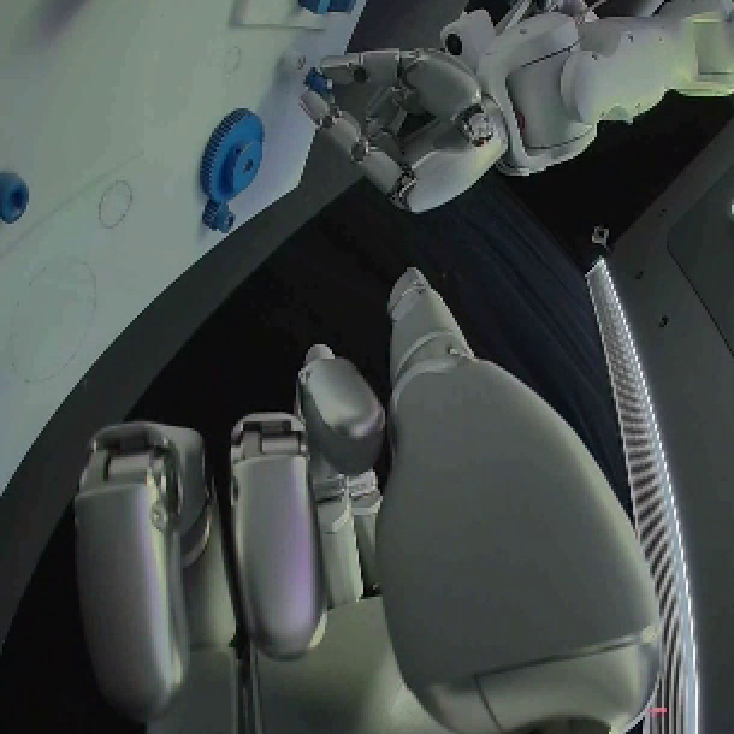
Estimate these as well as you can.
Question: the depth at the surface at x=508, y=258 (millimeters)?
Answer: It's 1532 millimeters away.

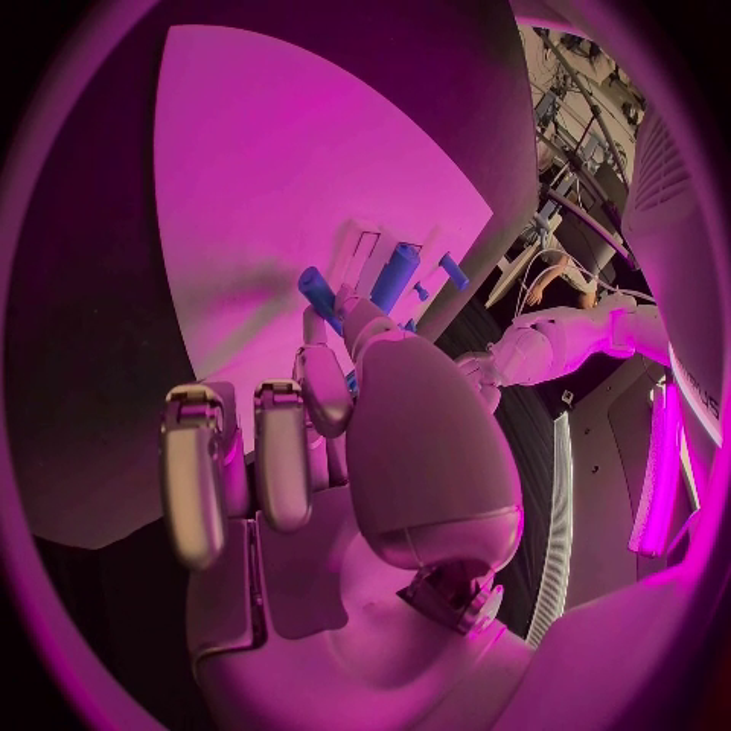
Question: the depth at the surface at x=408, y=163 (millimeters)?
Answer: It's 117 millimeters away.

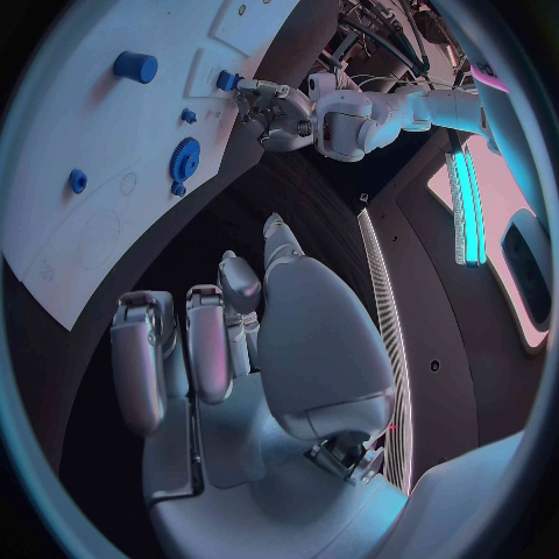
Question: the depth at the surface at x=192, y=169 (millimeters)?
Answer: It's 206 millimeters away.

